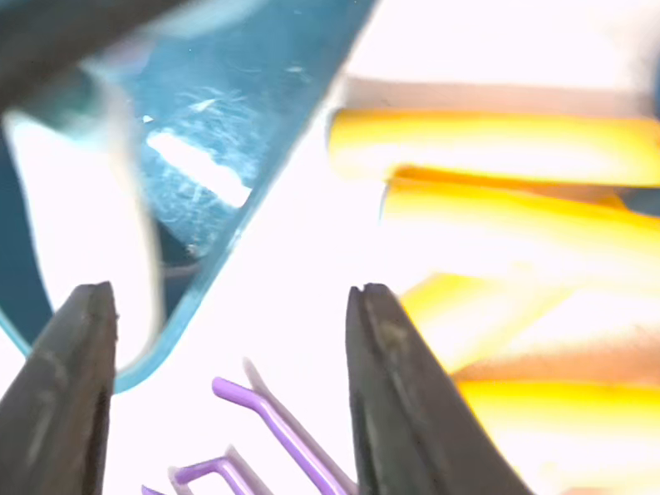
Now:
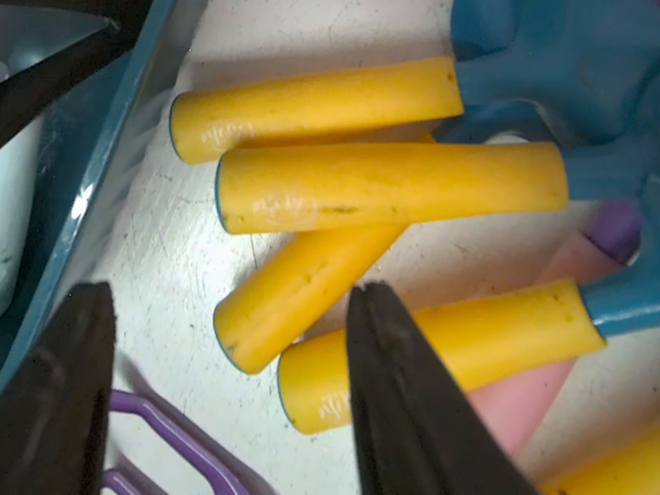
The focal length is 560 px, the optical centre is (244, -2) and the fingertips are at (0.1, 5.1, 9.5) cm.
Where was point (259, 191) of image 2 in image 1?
[412, 224]
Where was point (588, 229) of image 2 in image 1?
out of view
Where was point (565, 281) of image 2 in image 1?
out of view
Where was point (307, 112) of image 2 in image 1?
[480, 152]
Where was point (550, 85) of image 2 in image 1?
out of view
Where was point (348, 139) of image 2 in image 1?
[522, 188]
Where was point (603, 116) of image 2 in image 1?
out of view
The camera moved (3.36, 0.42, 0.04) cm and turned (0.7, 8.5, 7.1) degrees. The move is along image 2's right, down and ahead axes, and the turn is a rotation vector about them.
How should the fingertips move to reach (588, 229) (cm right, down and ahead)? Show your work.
Same point in image 1: out of view, so can't triangulate
Depth: about 17.6 cm
Right of the camera: about 10.8 cm
Down from the camera: about 6.8 cm
From the fingertips = (right, down, depth) - fingertips = (10.8, 6.8, 17.6) - (0.1, 5.1, 9.5) = (10.7, 1.7, 8.1) cm
If I closed now, would that point be between the fingertips? no
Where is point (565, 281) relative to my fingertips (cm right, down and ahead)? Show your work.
Same point in image 1: out of view, so can't triangulate
Depth: about 15.2 cm
Right of the camera: about 8.7 cm
Down from the camera: about 7.2 cm
From the fingertips = (right, down, depth) - fingertips = (8.7, 7.2, 15.2) - (0.1, 5.1, 9.5) = (8.6, 2.1, 5.7) cm
If I closed now, would that point be between the fingertips? no
